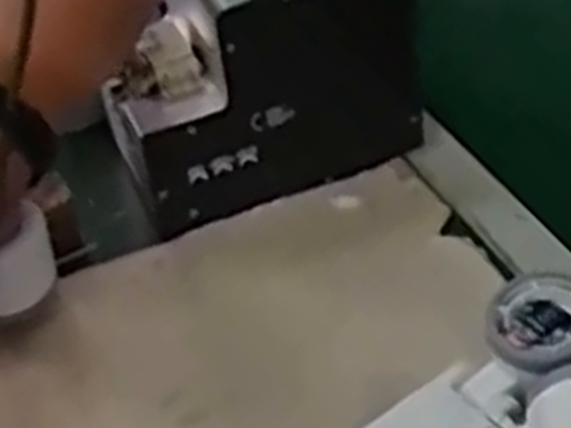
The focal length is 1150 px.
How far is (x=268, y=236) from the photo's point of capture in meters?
0.690

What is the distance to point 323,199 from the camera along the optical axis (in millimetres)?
707

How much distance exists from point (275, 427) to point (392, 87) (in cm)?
23.1

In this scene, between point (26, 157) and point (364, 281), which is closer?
point (26, 157)

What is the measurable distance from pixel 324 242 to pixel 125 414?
0.535 feet

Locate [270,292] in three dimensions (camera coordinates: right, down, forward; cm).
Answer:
(-0.8, 4.4, 65.0)

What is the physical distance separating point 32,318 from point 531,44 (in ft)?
3.314

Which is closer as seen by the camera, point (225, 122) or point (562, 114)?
point (225, 122)

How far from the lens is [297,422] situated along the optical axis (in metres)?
0.584

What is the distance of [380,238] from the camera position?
67.8cm

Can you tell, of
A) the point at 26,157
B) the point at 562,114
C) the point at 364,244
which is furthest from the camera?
the point at 562,114

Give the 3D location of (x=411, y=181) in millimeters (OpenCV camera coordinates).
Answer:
(80, -20, 727)

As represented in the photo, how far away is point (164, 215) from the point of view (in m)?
0.680

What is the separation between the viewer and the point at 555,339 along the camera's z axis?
0.548 metres

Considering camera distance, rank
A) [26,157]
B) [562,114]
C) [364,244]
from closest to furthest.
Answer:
[26,157] < [364,244] < [562,114]

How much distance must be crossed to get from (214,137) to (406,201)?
0.131 meters

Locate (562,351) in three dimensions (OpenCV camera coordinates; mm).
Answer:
(132, 66, 541)

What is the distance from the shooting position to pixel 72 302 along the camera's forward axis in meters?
0.637

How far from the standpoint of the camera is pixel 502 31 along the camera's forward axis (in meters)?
1.513

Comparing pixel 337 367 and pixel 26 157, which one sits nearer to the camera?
pixel 26 157

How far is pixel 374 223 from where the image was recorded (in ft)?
2.265

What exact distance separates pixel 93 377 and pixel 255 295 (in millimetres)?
102

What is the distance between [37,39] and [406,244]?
251 mm
